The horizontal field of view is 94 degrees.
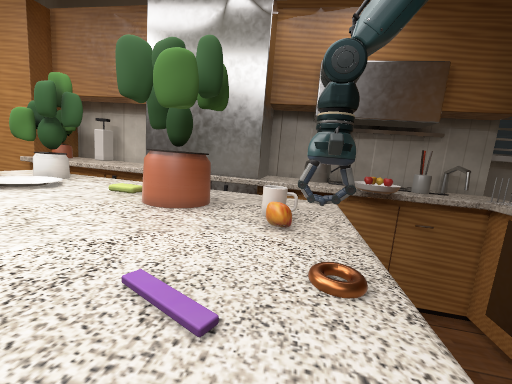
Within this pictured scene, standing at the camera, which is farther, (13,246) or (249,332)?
(13,246)

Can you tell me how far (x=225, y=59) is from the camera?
73.77 inches

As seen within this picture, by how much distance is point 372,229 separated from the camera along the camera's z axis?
1.879 m

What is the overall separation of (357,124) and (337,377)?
7.697ft

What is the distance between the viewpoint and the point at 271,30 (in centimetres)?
180.4

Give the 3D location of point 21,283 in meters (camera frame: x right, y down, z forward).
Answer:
(-0.308, 0.120, 0.312)

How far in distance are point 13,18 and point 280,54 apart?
256.5cm

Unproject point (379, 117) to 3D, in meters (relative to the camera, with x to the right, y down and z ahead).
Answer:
(1.006, -0.607, 1.936)

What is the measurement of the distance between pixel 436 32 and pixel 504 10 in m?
0.442

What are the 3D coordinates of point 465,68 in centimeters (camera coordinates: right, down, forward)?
(160.0, -94.3, 181.5)

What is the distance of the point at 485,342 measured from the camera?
65.18 inches

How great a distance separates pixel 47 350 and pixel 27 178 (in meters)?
1.171

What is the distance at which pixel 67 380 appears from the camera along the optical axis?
0.627 ft

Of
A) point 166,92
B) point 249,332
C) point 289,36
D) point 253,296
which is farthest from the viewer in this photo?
point 289,36

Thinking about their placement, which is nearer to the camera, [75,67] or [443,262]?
[443,262]

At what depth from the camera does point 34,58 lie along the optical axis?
2329 mm

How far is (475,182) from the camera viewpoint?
2136mm

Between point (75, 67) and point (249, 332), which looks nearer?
point (249, 332)

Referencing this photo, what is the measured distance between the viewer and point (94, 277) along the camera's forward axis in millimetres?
340

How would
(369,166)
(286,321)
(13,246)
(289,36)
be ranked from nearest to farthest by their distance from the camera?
(286,321)
(13,246)
(289,36)
(369,166)

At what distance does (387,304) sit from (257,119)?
1728 mm

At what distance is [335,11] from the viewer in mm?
1931

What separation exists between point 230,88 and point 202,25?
0.534m
